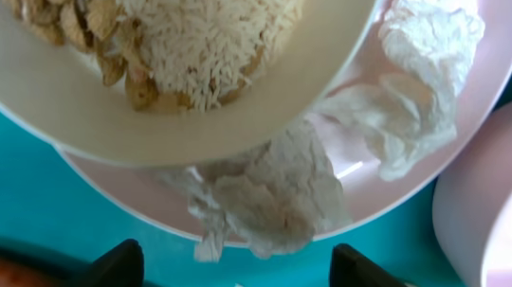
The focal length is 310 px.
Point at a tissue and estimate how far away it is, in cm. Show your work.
Location: (400, 110)
Edge pixels: (368, 147), (470, 4)
Size in pixels = sqrt((470 - 368)**2 + (147 - 4)**2) = 176 px
Physical size ~ 6.5 cm
Depth = focal length * physical size / size in pixels = 310 * 6.5 / 176 = 11.4 cm
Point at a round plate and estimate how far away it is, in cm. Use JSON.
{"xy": [155, 204], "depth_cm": 12.5}
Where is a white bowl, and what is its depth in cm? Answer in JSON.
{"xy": [31, 77], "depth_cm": 9.3}
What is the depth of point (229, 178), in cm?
9.8
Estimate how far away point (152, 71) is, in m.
0.10
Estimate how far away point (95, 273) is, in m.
0.07
